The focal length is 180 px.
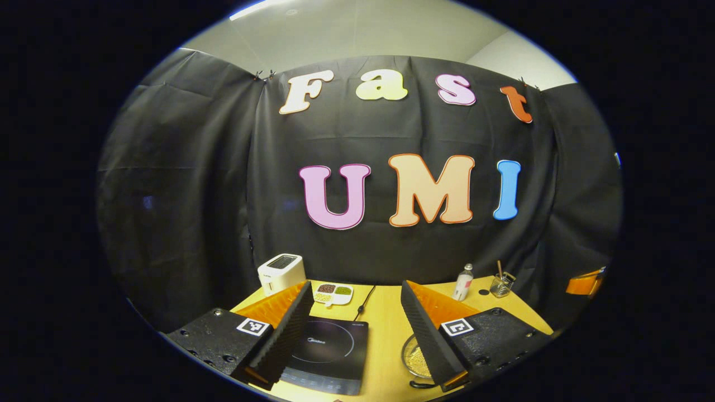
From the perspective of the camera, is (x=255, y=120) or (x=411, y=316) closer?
(x=411, y=316)

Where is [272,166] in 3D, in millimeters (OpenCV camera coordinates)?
(-419, -211, 787)

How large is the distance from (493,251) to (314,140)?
101.0cm

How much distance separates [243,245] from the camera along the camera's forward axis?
2.718ft

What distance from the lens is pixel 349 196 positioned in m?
0.716

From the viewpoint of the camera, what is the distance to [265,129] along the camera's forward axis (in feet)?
2.579

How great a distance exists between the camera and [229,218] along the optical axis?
0.758 meters

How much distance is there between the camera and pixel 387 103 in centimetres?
66.3

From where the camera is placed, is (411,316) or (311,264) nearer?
(411,316)

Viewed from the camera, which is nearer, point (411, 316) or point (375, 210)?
point (411, 316)

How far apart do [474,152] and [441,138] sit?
0.528 feet

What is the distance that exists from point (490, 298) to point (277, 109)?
1459 millimetres

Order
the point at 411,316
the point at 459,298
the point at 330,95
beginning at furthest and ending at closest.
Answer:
1. the point at 330,95
2. the point at 459,298
3. the point at 411,316

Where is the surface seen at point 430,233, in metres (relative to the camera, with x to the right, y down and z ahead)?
(0.296, 0.131, 0.675)

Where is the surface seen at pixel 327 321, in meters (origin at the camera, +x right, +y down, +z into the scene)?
(-0.097, 0.418, 0.442)

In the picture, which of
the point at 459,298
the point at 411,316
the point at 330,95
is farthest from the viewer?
the point at 330,95

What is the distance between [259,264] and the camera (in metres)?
0.832

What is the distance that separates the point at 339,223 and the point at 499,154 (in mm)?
800

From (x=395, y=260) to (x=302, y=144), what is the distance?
0.709 metres

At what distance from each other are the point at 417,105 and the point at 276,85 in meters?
0.839

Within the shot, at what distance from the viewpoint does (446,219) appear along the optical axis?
0.653 m

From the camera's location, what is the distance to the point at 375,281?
0.729m

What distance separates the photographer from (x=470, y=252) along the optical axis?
2.131ft
